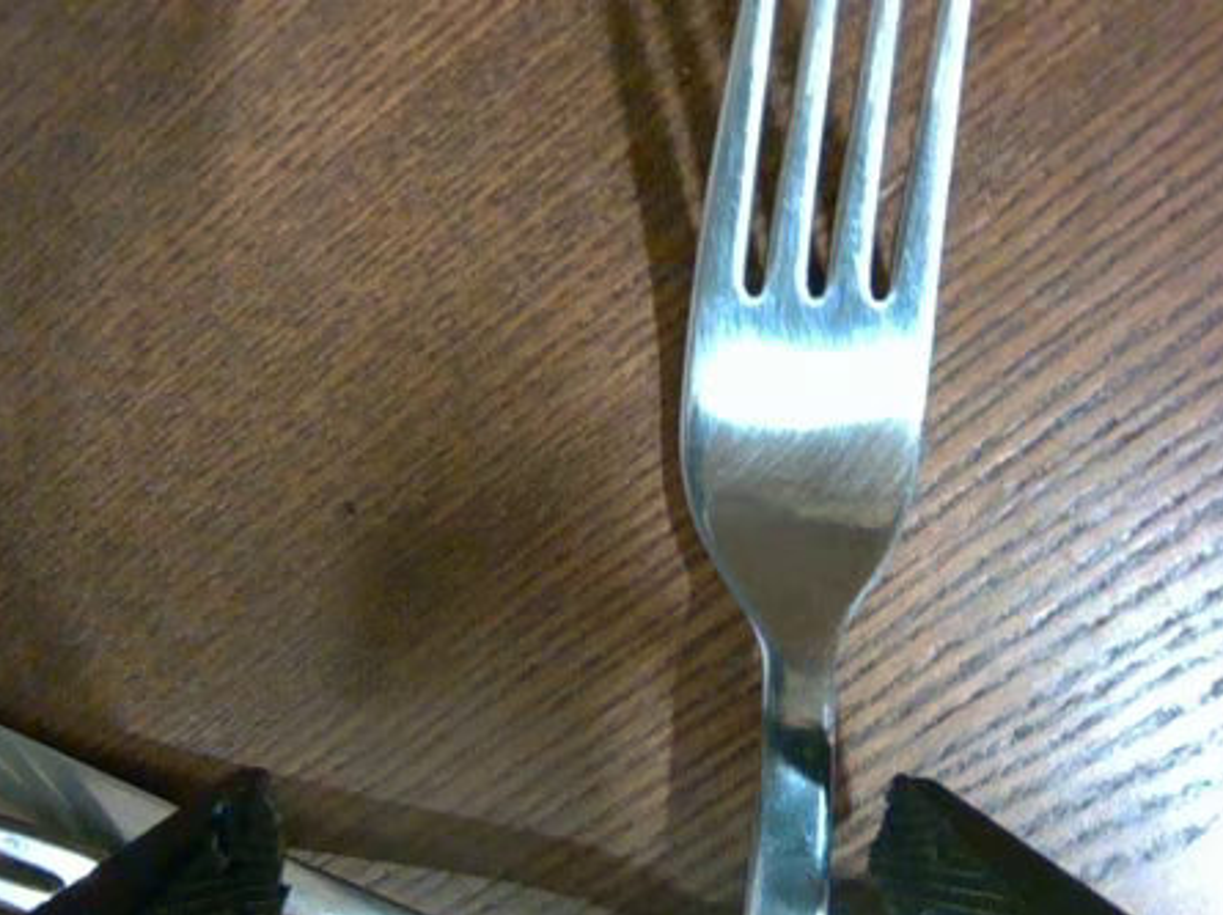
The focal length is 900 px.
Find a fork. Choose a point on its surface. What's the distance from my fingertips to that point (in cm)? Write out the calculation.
Where the fingertips would meet: pixel (575, 818), depth ~ 9.5 cm
Fork: pixel (809, 358), depth ~ 9.8 cm
Forward = object depth - fingertip depth = 9.8 - 9.5 = 0.3 cm
Right of the fingertips ~ 2.6 cm
Down from the fingertips ~ -4.9 cm
Distance = sqrt(forward**2 + right**2 + down**2) = sqrt(0.3**2 + 2.6**2 + (-4.9)**2) = 5.6 cm
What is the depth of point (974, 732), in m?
0.105
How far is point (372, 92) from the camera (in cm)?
10.3
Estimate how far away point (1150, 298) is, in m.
0.099
